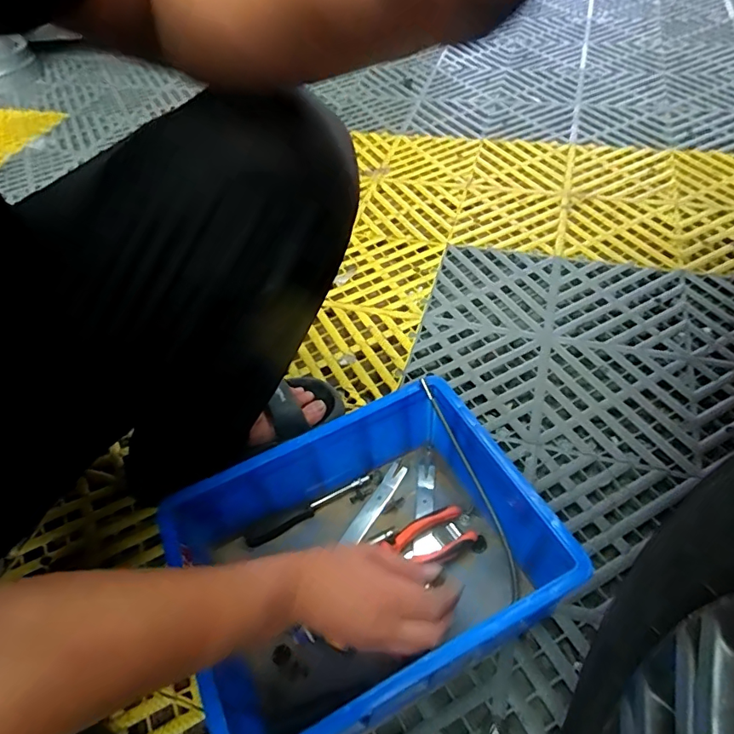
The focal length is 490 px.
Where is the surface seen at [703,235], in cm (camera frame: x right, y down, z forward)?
(60.8, -23.5, 89.6)

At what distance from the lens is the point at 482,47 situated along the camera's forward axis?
1542mm

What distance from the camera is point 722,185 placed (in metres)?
1.00

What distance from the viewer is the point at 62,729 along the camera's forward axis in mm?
253

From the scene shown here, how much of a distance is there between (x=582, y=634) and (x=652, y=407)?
0.33 meters

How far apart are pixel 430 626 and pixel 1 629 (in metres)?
0.29

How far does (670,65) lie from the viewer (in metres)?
1.37

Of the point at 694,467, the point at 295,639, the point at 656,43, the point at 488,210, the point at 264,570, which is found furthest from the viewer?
the point at 656,43

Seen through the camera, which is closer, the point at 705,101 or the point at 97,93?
the point at 705,101

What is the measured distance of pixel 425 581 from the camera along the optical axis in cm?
39.9

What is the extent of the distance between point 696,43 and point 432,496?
1614 mm

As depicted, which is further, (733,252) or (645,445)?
(733,252)

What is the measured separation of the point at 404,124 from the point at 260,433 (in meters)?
0.99

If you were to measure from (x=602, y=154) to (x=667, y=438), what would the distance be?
729mm

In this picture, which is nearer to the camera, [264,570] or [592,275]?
[264,570]

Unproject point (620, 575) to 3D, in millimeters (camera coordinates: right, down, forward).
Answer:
(284, 234, 536)

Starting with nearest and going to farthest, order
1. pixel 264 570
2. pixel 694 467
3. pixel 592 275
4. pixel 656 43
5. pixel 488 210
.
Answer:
1. pixel 264 570
2. pixel 694 467
3. pixel 592 275
4. pixel 488 210
5. pixel 656 43

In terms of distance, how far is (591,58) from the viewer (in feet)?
4.69

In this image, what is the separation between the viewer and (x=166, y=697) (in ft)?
1.59

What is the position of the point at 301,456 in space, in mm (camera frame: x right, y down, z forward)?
(-73, 101, 539)

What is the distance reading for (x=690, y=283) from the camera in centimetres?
81.4

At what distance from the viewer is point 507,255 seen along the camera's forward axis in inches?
35.34

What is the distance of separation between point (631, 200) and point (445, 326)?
1.643 feet
